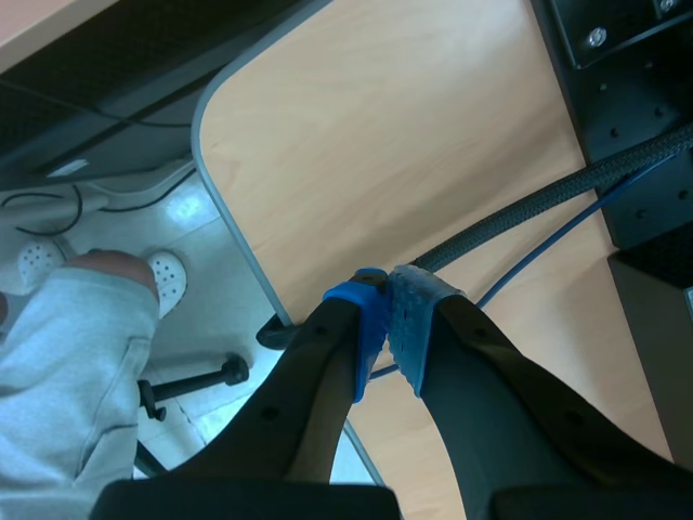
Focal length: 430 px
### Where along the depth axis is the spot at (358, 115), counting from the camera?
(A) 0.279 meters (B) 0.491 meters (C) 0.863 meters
A

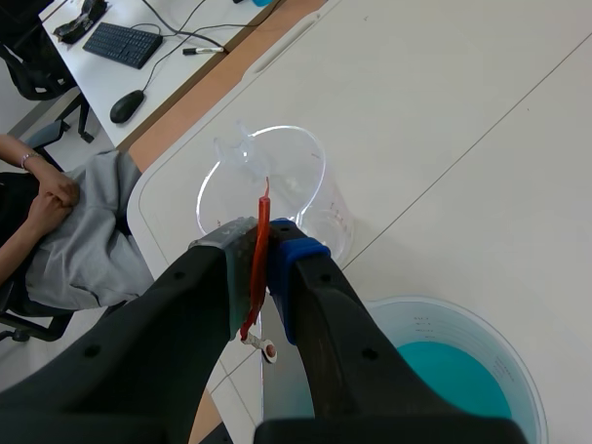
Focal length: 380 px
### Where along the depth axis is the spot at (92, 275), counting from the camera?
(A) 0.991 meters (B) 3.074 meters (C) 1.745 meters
A

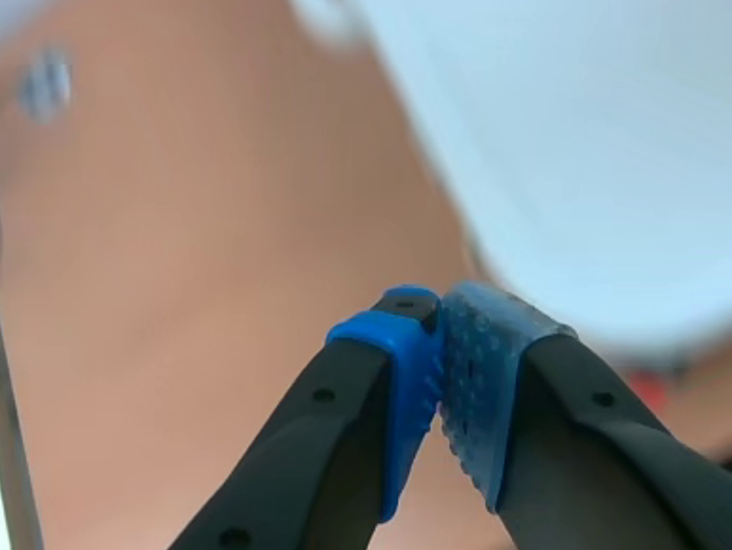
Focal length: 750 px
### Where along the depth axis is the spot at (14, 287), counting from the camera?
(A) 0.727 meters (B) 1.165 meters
A

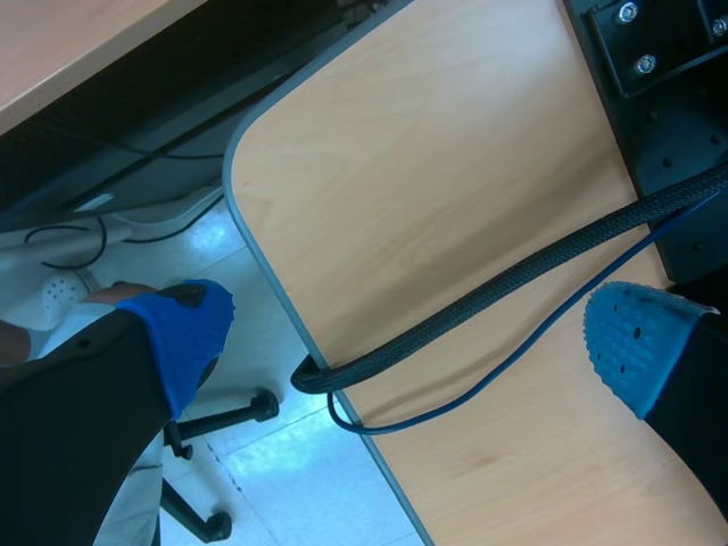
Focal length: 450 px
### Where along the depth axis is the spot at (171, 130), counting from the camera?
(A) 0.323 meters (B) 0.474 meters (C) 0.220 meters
B

